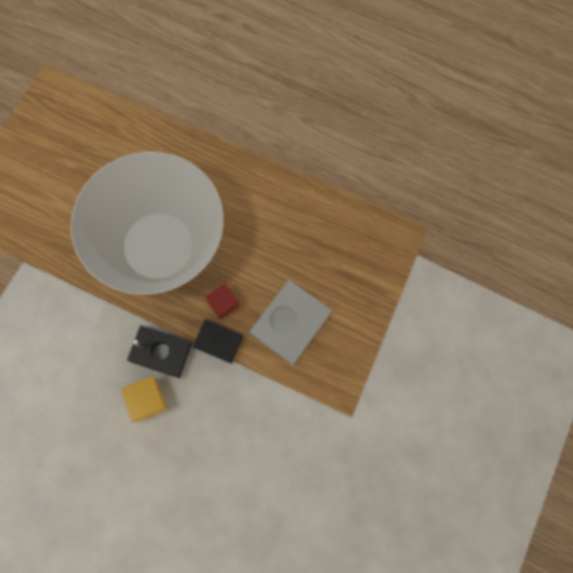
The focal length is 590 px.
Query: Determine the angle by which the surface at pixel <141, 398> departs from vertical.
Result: About 90 degrees.
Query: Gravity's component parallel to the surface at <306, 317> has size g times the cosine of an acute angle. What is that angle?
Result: About 90 degrees.
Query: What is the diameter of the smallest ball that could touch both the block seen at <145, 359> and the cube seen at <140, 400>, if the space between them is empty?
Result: About 0.01 m.
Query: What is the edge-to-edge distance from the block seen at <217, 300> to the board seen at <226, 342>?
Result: About 0.01 m.
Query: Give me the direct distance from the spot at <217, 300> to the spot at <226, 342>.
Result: About 0.06 m.
